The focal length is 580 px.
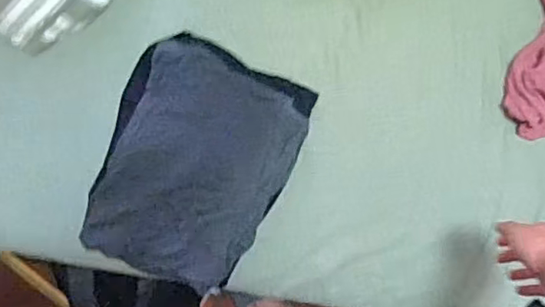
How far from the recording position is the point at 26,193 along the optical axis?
3.334 feet

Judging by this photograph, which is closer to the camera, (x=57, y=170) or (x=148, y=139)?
(x=148, y=139)

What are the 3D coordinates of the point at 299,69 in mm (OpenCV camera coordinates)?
(45, -140, 966)

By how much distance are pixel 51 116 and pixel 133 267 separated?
0.301 m

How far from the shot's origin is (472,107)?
3.178 feet

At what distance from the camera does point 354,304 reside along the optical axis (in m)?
0.950

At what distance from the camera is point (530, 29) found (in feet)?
3.202

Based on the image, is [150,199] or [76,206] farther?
[76,206]

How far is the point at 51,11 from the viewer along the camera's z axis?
0.909m

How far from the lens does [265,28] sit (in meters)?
0.971

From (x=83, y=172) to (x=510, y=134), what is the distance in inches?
28.95

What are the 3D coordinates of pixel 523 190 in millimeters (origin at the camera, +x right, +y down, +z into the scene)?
(420, 62, 970)

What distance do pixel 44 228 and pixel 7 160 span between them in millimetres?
135

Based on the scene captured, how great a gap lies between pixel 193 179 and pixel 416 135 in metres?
0.377

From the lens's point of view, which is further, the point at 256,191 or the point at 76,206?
the point at 76,206

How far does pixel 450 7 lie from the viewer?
961 millimetres

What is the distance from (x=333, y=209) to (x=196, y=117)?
0.273 metres

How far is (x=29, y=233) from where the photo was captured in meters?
1.027

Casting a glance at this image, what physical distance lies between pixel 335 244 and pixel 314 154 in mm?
151

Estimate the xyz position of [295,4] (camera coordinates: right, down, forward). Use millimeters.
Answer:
(38, -249, 974)

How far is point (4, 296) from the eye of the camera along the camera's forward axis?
151.5 centimetres
